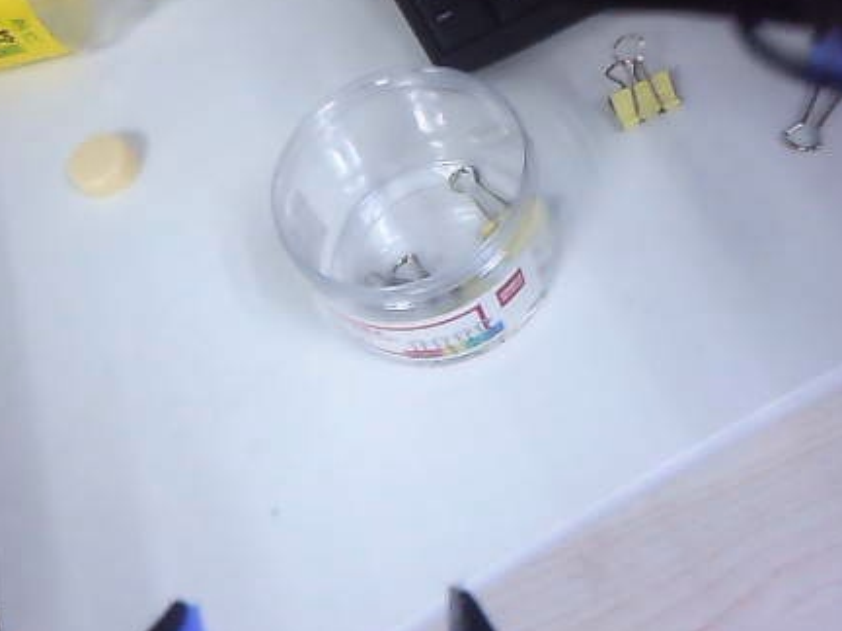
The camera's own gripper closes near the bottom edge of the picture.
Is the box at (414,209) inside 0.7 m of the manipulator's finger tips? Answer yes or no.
yes
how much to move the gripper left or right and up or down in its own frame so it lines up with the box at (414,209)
right: 0.007 m, down: 0.087 m
